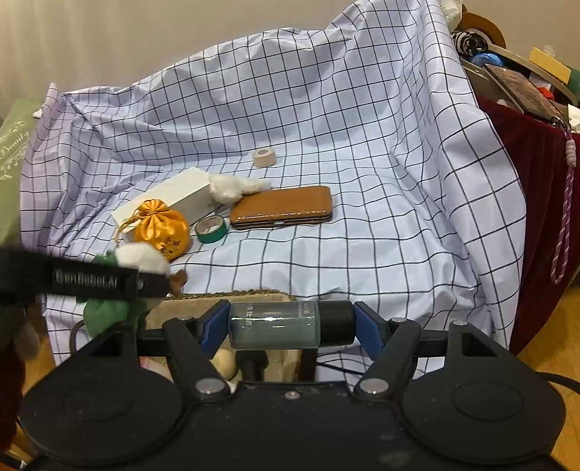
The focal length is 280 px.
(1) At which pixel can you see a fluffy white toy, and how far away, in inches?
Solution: (232, 188), 16.3 inches
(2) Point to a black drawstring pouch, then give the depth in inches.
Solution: I can't tell, because I don't see any black drawstring pouch.
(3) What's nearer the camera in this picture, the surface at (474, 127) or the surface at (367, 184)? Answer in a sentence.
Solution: The surface at (474, 127) is closer.
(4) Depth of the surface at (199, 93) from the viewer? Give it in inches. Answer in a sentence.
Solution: It's roughly 21.2 inches from the lens.
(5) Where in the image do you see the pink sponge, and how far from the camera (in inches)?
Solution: I don't see any pink sponge in this image.
